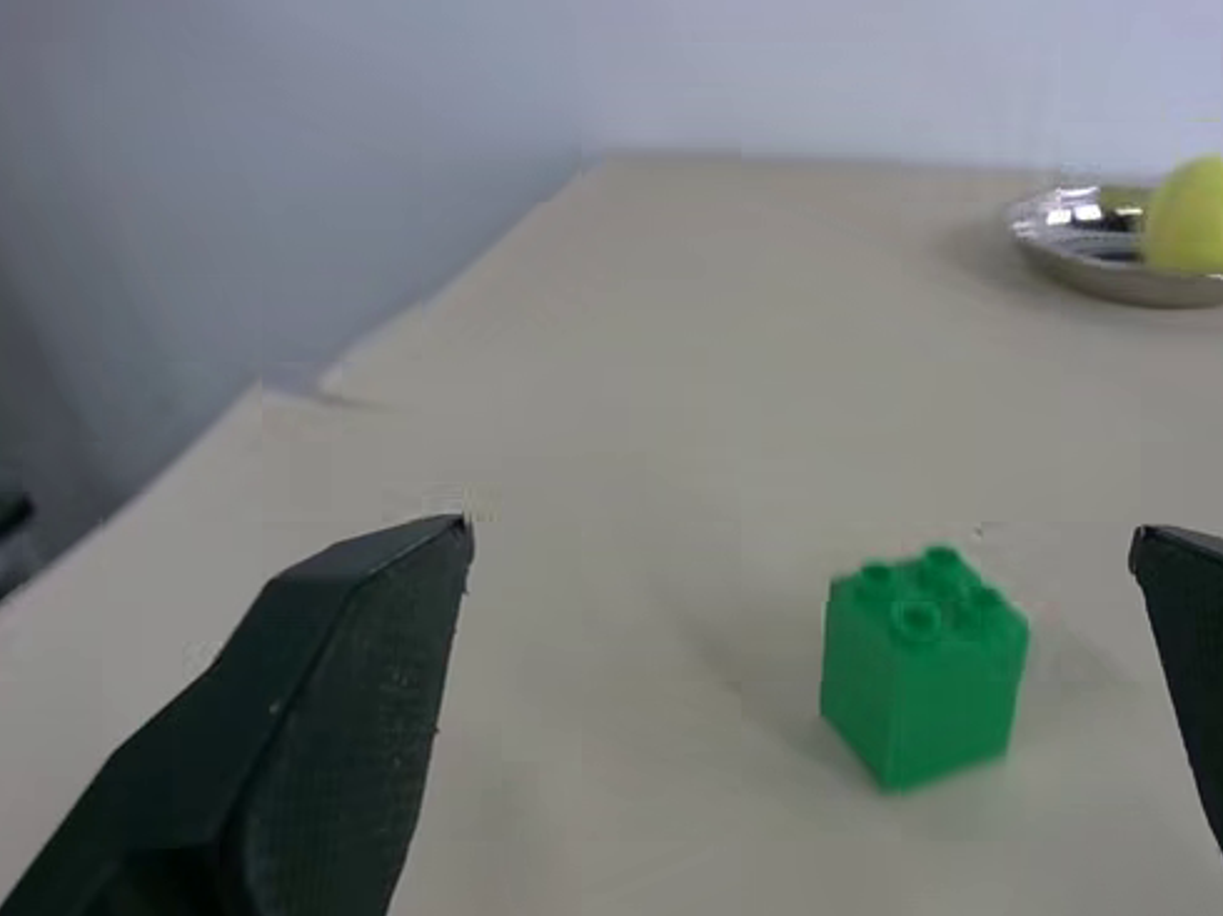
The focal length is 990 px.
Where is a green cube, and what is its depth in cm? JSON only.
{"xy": [927, 650], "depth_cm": 20.2}
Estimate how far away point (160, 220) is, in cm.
83.0
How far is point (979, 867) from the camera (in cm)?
20.0
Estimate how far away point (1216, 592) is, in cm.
8.7
